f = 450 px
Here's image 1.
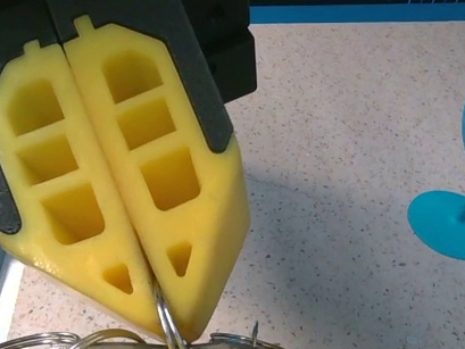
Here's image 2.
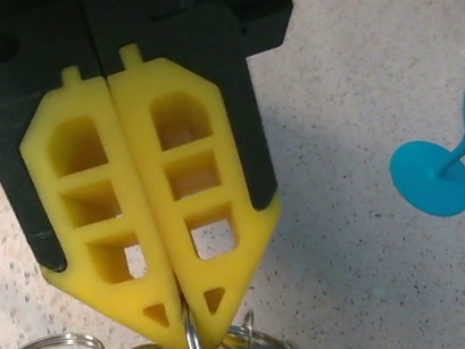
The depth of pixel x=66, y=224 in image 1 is 8.9 cm.
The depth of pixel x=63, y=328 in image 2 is 26.9 cm.
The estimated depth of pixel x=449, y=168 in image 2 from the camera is 39.7 cm.
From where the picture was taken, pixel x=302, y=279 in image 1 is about 33.7 cm away.
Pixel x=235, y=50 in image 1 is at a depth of 14.2 cm.
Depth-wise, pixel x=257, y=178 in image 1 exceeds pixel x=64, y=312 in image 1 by 11.1 cm.
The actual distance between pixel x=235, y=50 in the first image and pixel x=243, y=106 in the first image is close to 34.9 cm.
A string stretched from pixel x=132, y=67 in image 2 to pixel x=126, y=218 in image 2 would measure 2.9 cm.
